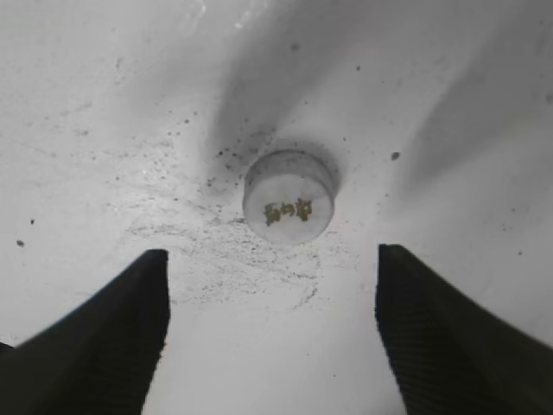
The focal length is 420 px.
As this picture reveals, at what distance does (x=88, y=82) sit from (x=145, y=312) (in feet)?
0.23

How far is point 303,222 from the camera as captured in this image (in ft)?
0.44

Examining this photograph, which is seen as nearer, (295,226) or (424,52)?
(424,52)

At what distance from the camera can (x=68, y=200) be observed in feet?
0.49

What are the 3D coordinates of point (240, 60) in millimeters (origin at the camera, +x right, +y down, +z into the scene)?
(-11, -37, 118)

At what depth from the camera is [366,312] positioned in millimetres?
167

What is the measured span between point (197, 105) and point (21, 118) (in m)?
0.06

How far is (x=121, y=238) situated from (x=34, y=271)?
43 mm

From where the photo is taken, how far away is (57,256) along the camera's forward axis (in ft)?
0.54

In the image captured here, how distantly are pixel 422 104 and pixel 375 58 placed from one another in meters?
0.02

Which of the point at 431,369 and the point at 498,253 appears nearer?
the point at 431,369

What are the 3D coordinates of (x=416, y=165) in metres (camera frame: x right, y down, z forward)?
(0.043, -0.008, 0.131)

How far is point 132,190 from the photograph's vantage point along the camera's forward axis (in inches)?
5.70

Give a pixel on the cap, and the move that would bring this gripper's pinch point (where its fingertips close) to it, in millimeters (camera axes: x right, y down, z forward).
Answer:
(289, 196), offset (4, -24, 7)

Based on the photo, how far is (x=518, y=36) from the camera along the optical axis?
0.11 meters

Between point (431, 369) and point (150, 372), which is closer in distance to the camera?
point (431, 369)

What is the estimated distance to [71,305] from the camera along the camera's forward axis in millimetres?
178

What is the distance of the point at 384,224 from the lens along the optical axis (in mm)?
144
